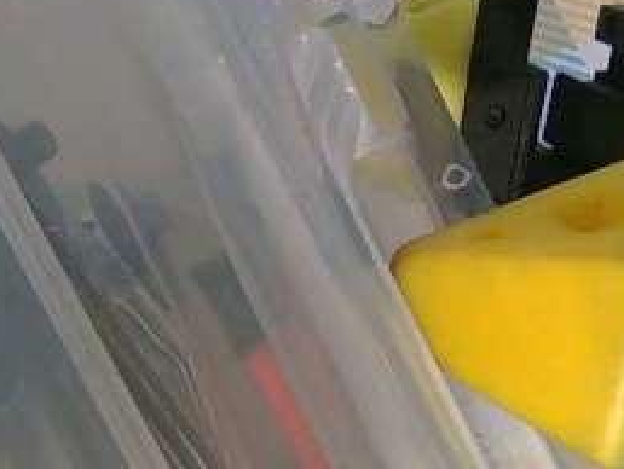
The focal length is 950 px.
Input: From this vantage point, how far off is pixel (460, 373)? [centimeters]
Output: Roughly 14.2 centimeters from the viewpoint.
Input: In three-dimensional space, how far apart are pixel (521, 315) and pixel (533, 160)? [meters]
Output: About 0.130 meters apart.
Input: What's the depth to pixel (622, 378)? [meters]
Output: Roughly 0.129 meters from the viewpoint.
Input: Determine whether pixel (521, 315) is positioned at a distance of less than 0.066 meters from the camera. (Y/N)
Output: N
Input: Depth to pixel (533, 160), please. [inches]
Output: I'd say 10.1 inches.
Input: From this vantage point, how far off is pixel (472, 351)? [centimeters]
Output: Roughly 14.0 centimeters from the viewpoint.
